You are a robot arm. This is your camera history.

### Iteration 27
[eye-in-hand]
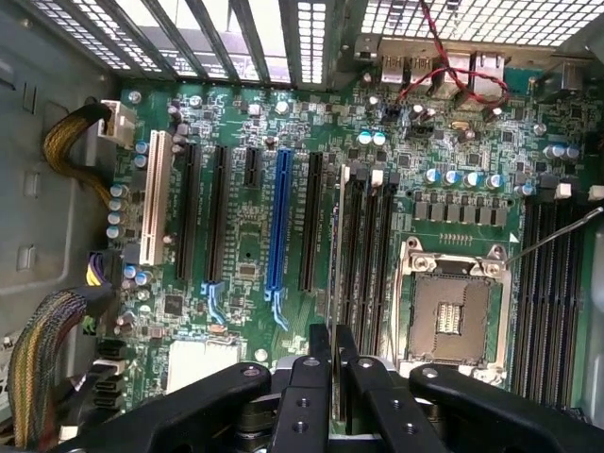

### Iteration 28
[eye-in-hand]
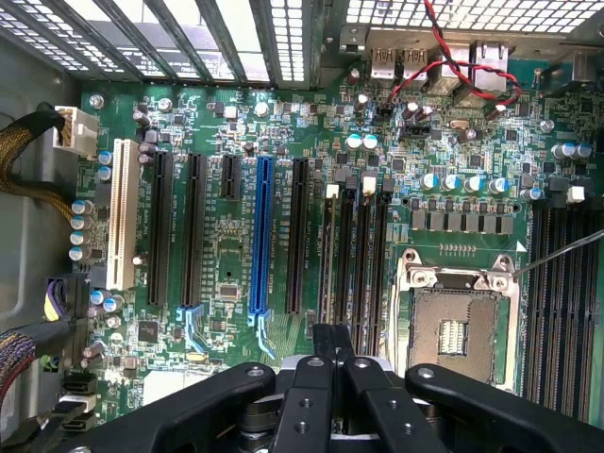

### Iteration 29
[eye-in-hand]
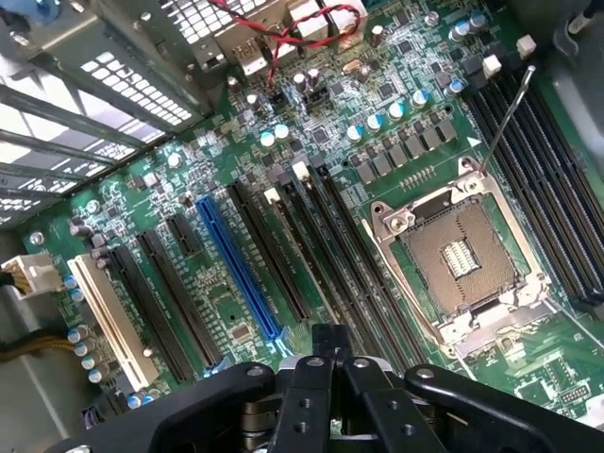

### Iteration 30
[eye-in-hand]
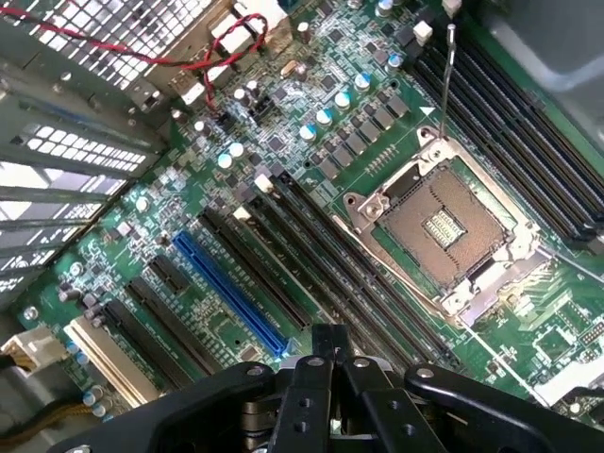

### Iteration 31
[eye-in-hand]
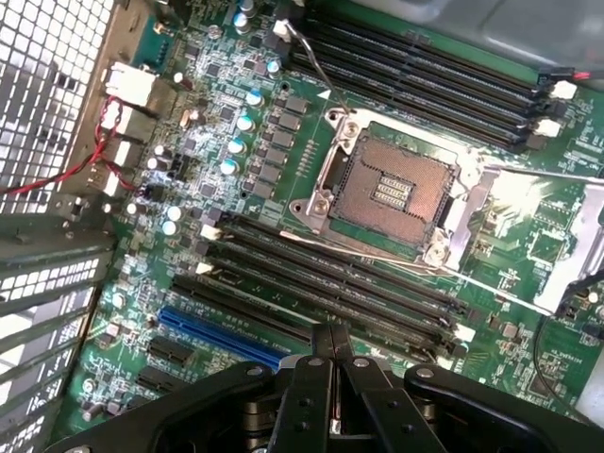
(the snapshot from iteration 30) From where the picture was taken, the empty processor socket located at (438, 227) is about 21.2 centimetres away.
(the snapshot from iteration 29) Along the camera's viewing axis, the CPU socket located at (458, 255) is 21.4 centimetres out.
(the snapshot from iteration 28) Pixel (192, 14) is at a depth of 15.1 centimetres.
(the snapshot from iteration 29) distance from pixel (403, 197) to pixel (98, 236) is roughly 18.5 centimetres
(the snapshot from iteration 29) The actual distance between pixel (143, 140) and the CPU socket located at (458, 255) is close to 19.3 centimetres.
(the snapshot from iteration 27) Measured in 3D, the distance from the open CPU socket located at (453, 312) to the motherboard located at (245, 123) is 18.6 centimetres.
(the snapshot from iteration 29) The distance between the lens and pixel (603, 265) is 20.6 centimetres.
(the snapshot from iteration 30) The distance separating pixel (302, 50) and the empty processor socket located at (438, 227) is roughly 12.8 centimetres.
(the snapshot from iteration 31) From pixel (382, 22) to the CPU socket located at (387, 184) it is 9.1 centimetres.
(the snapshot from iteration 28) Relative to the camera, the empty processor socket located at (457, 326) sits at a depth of 22.0 centimetres.
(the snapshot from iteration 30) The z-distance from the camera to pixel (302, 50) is 21.3 centimetres.
